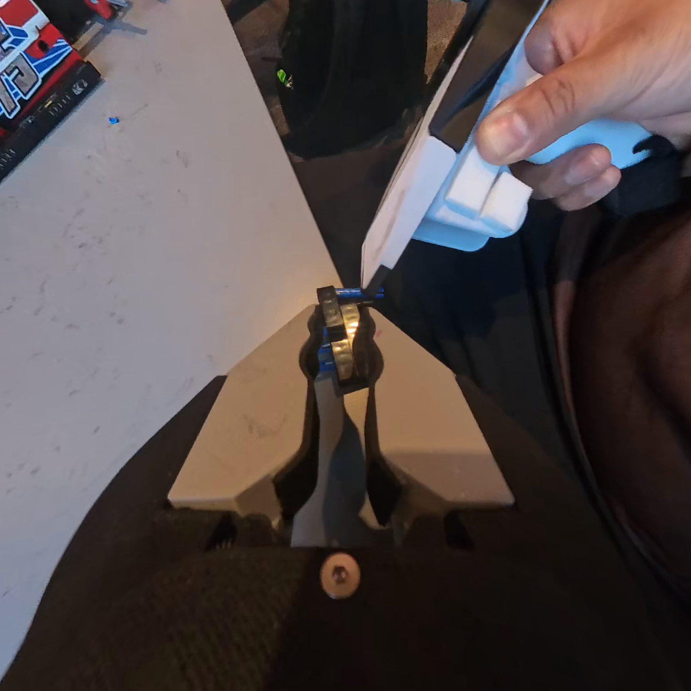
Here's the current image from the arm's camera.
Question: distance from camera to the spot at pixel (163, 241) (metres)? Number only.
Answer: 0.175

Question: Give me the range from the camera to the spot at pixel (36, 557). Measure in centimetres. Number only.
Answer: 14.4

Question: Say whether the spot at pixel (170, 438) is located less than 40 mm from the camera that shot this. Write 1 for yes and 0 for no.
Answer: 0

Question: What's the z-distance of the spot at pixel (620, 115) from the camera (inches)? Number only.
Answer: 5.5

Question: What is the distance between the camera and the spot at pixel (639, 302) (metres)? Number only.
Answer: 0.177

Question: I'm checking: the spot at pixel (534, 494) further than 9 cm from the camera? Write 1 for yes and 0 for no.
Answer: 0

